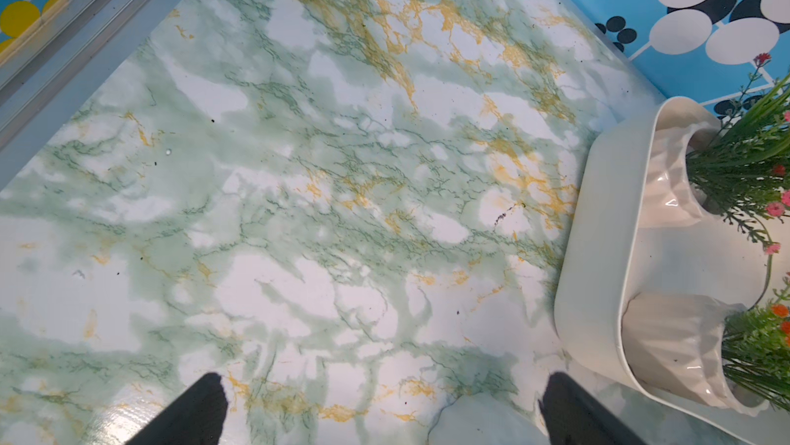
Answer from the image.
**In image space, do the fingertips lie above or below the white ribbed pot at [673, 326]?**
In the photo, the fingertips are below the white ribbed pot at [673, 326].

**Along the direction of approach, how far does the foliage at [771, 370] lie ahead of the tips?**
Something like 11 cm.

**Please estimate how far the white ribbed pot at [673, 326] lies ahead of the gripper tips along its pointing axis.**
Approx. 16 cm.

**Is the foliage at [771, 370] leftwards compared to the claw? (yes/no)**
No

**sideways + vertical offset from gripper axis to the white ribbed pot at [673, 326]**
Move 26 cm right and 14 cm down.

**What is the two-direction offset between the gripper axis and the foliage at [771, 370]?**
Move the gripper 30 cm right and 13 cm down.

